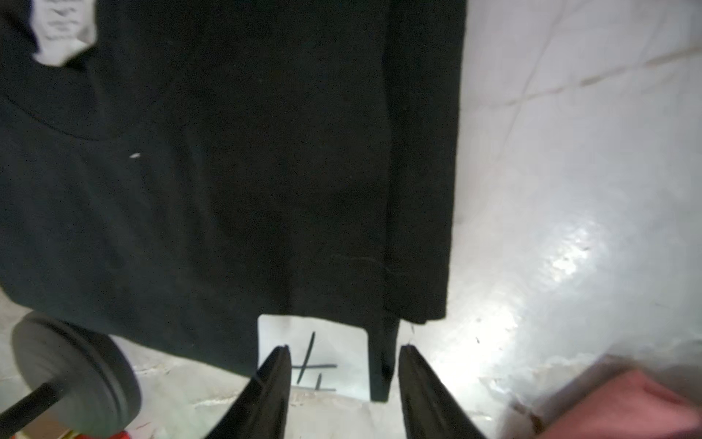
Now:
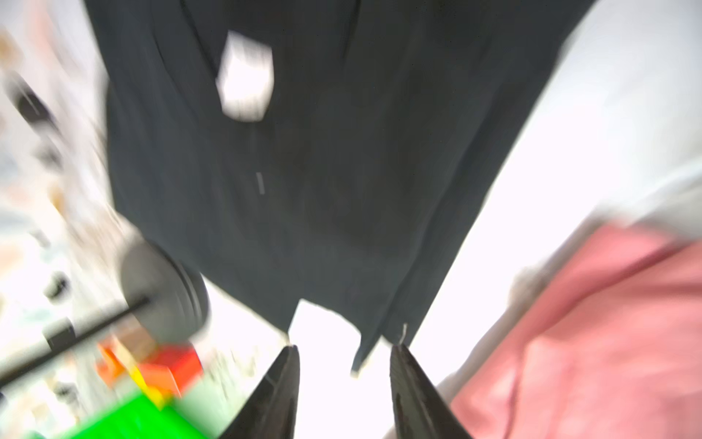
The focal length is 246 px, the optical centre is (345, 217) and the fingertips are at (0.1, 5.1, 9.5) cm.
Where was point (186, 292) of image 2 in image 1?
[99, 375]
